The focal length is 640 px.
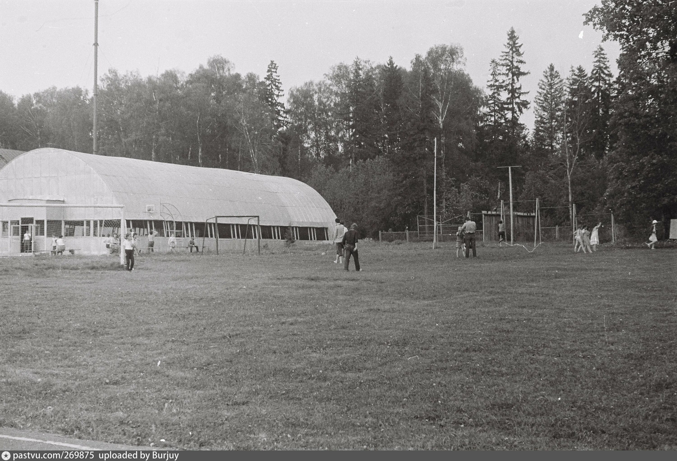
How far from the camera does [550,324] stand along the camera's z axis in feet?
43.0

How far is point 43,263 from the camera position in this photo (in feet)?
88.7

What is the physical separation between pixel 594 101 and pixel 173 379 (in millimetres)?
60001

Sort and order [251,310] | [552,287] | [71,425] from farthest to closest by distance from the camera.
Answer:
[552,287]
[251,310]
[71,425]

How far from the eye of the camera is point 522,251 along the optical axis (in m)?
33.4

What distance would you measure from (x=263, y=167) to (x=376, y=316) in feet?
208

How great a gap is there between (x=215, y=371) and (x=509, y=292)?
962 centimetres

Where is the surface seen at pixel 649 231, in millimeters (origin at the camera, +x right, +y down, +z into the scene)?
(17397, 38, 36031)

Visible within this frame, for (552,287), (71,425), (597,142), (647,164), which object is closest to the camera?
(71,425)

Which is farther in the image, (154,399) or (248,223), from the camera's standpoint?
(248,223)

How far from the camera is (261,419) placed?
27.2ft

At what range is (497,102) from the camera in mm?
74125

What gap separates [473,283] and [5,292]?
13400mm

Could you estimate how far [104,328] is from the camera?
1327cm

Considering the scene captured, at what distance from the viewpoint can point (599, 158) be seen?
63.4 meters

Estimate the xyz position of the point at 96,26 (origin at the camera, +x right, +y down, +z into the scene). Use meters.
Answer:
(-16.14, -13.64, 43.00)

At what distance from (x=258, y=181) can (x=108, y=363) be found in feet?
151

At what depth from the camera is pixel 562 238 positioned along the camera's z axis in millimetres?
46656

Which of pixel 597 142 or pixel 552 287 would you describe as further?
pixel 597 142

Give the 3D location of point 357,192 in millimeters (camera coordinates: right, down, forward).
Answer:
(1927, -3900, 65938)

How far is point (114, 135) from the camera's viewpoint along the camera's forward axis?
74.1m

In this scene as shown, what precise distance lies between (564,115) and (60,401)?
58.2 m

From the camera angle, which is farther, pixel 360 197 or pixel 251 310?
pixel 360 197
